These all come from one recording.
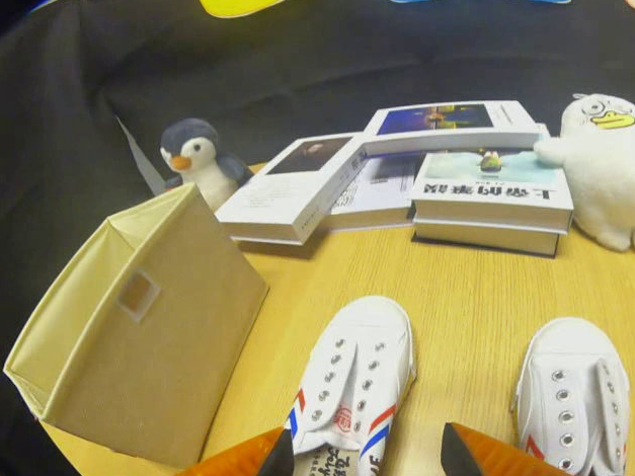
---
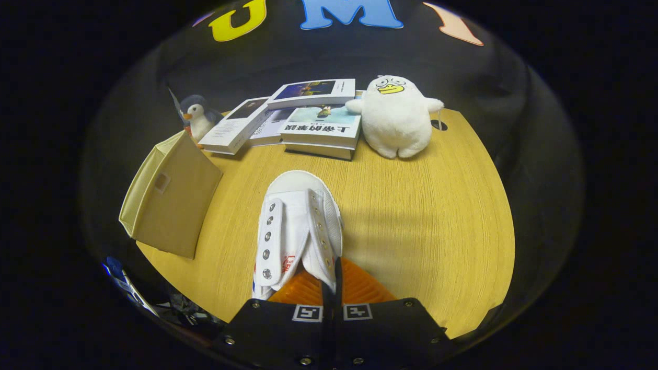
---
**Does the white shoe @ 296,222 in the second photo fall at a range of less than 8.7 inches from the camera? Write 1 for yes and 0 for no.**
1

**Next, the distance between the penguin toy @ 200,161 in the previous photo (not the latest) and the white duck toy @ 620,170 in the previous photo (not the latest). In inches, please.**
21.7 inches

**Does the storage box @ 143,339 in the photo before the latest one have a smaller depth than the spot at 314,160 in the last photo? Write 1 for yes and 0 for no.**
1

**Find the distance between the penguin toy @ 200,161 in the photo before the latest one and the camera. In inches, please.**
19.9 inches

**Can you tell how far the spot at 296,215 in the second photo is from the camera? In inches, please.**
5.0 inches

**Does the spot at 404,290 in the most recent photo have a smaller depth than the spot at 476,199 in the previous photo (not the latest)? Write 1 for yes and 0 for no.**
1

